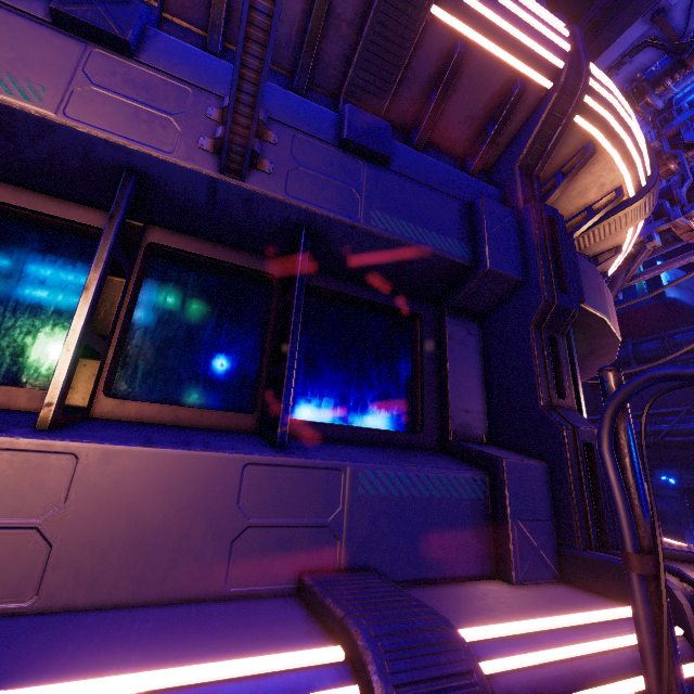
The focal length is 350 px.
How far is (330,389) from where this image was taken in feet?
9.57

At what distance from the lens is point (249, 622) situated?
55.6 inches

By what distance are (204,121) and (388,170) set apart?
1432 mm

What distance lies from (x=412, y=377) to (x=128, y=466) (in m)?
2.33

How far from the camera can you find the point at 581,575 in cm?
218

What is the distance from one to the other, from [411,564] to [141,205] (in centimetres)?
287

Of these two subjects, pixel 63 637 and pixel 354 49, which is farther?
pixel 354 49

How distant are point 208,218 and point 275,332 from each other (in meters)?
0.94

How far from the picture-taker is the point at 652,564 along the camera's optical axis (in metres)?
1.31

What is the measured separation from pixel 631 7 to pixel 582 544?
11725 millimetres

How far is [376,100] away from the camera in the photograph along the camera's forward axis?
3084 mm

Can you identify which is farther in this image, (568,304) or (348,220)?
(568,304)

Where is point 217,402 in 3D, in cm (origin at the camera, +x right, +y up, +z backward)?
(-94, -41, -253)

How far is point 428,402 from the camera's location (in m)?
3.07

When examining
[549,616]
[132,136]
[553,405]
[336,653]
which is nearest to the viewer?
[336,653]

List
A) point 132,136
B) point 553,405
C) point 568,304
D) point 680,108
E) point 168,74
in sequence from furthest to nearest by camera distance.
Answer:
point 680,108
point 568,304
point 553,405
point 168,74
point 132,136

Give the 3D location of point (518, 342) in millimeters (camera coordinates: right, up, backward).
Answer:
(1473, 42, -2975)

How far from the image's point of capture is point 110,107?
208 cm

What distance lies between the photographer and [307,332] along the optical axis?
9.77ft

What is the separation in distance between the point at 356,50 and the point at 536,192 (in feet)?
6.79

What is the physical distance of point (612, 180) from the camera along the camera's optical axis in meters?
4.05

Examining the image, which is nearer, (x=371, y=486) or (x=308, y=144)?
(x=371, y=486)

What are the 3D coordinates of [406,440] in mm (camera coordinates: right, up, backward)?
(489, -776, -2871)
